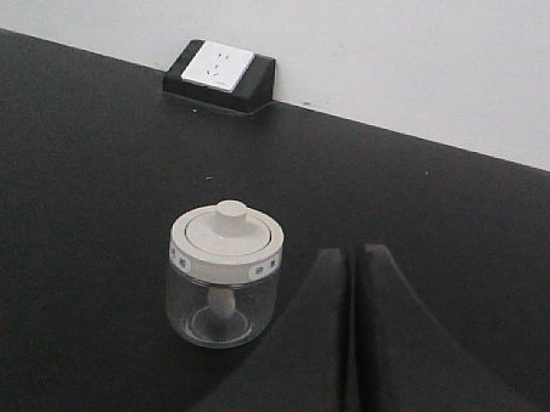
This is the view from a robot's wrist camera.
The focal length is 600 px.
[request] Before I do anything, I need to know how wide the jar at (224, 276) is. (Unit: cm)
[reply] Around 7.7 cm
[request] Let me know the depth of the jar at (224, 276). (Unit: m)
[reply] Around 0.407 m
